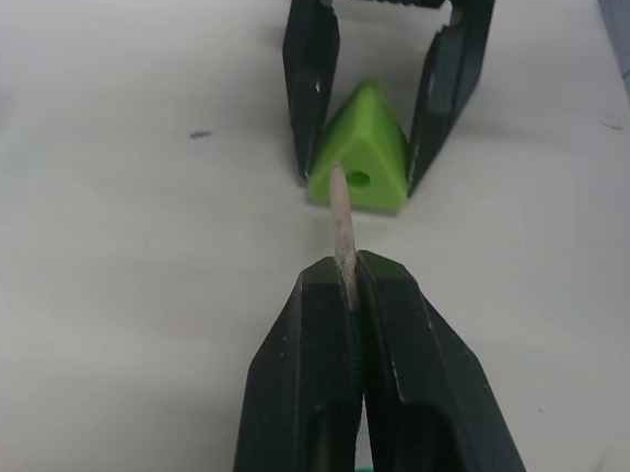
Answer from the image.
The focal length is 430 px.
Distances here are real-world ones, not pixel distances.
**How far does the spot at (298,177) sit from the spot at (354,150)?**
1.1 inches

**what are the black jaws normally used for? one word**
gripping

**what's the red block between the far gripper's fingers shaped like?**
it's green, not red; roughly a pyramid

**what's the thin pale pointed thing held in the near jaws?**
It's a thin stick with a pointed tip, like a skewer or toothpick.

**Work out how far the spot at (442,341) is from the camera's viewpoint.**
2.6 inches

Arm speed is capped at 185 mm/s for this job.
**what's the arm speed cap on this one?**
185 mm/s

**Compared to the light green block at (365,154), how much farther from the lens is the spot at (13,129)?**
1.1 inches

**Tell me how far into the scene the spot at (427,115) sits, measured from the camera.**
4.9 inches

